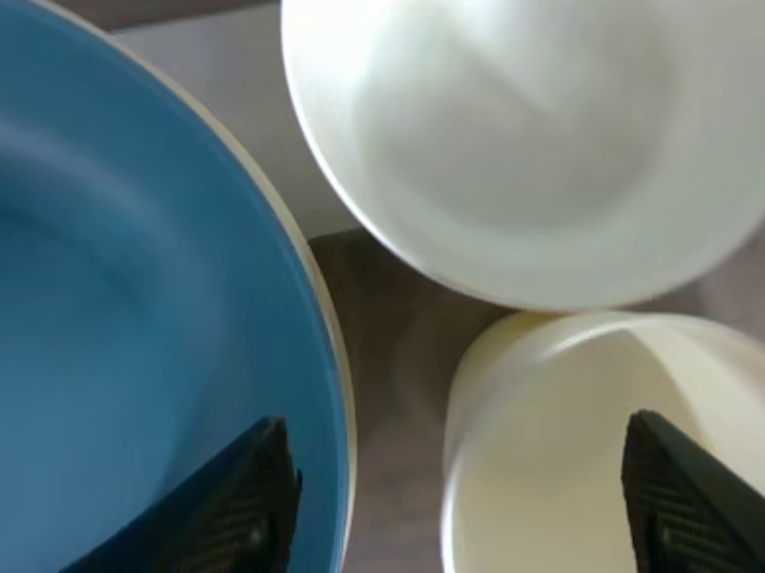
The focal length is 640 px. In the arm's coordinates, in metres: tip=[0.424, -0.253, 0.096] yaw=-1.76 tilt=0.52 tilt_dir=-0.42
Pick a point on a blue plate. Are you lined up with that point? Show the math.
Blue plate: pixel (36, 262)
Spot straight below the gripper: (420, 346)
Offset right in the image ≈ -0.100 m
Offset up in the image ≈ 0.026 m
Image right, in the arm's axes = (cos(yaw), sin(yaw)) = (cos(-1.76), sin(-1.76)) = (-0.188, -0.982)
Image up, in the arm's axes = (-sin(yaw), cos(yaw)) = (0.982, -0.188)
Move = offset right × image right + offset up × image up = -0.100 × (-0.188, -0.982) + 0.026 × (0.982, -0.188) = (0.044, 0.093) m
Goal = tip + move = (0.424, -0.253) + (0.044, 0.093) = (0.468, -0.160) m
Distance to move = √(0.044² + 0.093²) = 0.103 m
Lined up (within 0.02 m)? 0.103 ≥ 0.02, so no
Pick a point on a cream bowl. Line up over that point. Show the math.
Cream bowl: pixel (563, 67)
Spot straight below the gripper: (420, 346)
Offset right in the image ≈ 0.040 m
Offset up in the image ≈ 0.084 m
Image right, in the arm's axes = (cos(yaw), sin(yaw)) = (cos(-1.76), sin(-1.76)) = (-0.188, -0.982)
Image up, in the arm's axes = (-sin(yaw), cos(yaw)) = (0.982, -0.188)
Move = offset right × image right + offset up × image up = 0.040 × (-0.188, -0.982) + 0.084 × (0.982, -0.188) = (0.075, -0.055) m
Goal = tip + move = (0.424, -0.253) + (0.075, -0.055) = (0.499, -0.308) m
Distance to move = √(0.075² + (-0.055)²) = 0.093 m
Already lined up (within 0.02 m)? 0.093 ≥ 0.02, so no
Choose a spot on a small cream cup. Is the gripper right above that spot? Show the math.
Small cream cup: pixel (582, 437)
Spot straight below the gripper: (420, 346)
Offset right in the image ≈ 0.050 m
Offset up in the image ≈ -0.028 m
Image right, in the arm's axes = (cos(yaw), sin(yaw)) = (cos(-1.76), sin(-1.76)) = (-0.188, -0.982)
Image up, in the arm's axes = (-sin(yaw), cos(yaw)) = (0.982, -0.188)
Move = offset right × image right + offset up × image up = 0.050 × (-0.188, -0.982) + (-0.028) × (0.982, -0.188) = (-0.037, -0.044) m
Goal = tip + move = (0.424, -0.253) + (-0.037, -0.044) = (0.387, -0.297) m
Distance to move = √((-0.037)² + (-0.044)²) = 0.057 m
Lined up (within 0.02 m)? 0.057 ≥ 0.02, so no
